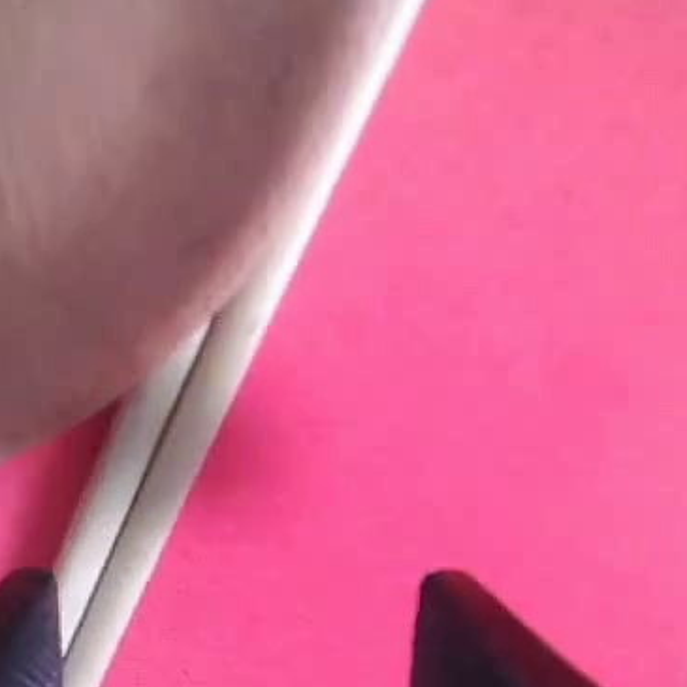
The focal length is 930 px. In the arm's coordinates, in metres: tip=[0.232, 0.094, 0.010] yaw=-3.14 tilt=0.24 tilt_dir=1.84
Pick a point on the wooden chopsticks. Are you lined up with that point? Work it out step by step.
Wooden chopsticks: pixel (202, 388)
Going straight down, the gripper lands at: (235, 536)
Offset right in the picture ≈ -0.005 m
Offset up in the picture ≈ 0.026 m
Picture right, in the arm's axes = (cos(yaw), sin(yaw)) = (cos(-3.14), sin(-3.14)) = (-1.000, -0.002)
Picture up, in the arm's axes = (-sin(yaw), cos(yaw)) = (0.002, -1.000)
Move = offset right × picture right + offset up × picture up = -0.005 × (-1.000, -0.002) + 0.026 × (0.002, -1.000) = (0.005, -0.026) m
Target = tip + move = (0.232, 0.094) + (0.005, -0.026) = (0.237, 0.068) m
Distance to move = √(0.005² + (-0.026)²) = 0.026 m
Lined up (within 0.02 m)? 0.026 ≥ 0.02, so no
